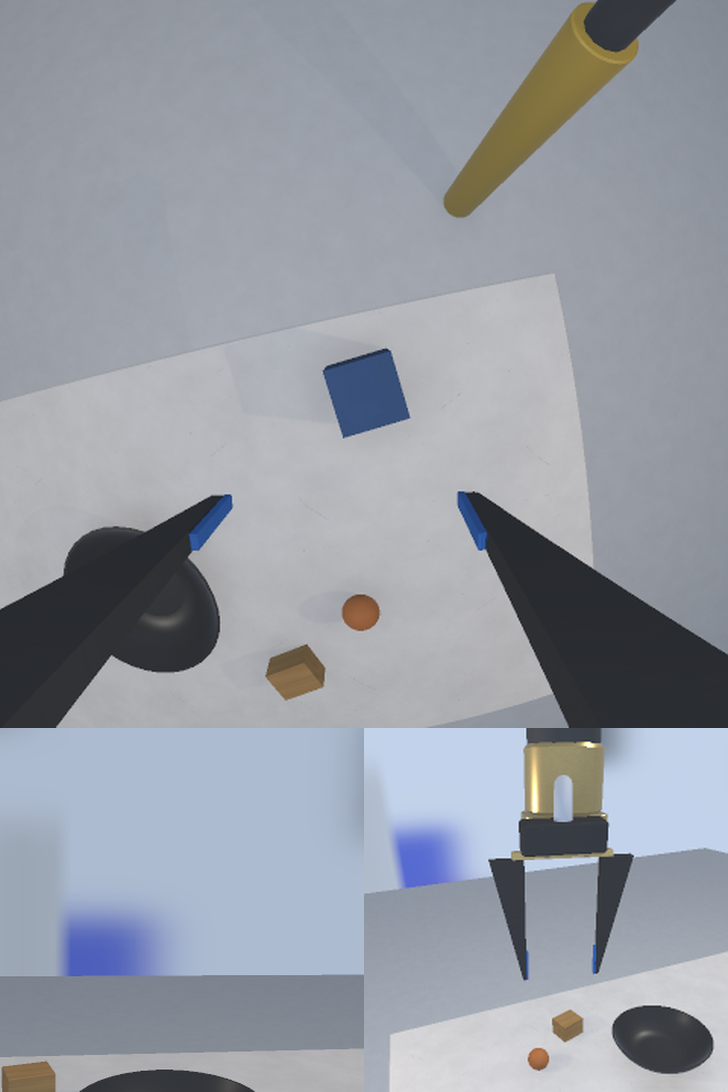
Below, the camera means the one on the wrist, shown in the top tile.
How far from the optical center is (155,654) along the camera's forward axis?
462 millimetres

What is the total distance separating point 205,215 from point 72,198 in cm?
46.4

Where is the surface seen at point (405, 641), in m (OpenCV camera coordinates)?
(0.047, 0.315, 0.496)

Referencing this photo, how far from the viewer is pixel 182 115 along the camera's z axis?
1263mm

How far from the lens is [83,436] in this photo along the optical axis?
1.549 ft

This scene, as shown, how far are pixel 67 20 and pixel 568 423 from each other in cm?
193.5

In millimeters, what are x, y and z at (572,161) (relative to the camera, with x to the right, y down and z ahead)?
(620, -602, 1293)

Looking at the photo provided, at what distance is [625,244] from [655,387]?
449 mm

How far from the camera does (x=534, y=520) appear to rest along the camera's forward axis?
48.8 cm

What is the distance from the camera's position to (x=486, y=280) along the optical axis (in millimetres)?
1316

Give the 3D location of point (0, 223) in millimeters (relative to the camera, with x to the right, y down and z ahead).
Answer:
(-1195, -461, 1271)

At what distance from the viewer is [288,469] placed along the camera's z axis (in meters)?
0.478

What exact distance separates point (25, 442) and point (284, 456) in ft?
1.025

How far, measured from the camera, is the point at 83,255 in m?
1.287

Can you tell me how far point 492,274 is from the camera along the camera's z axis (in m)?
1.315

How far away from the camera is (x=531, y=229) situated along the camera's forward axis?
1.307 m

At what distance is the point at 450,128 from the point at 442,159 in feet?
0.343
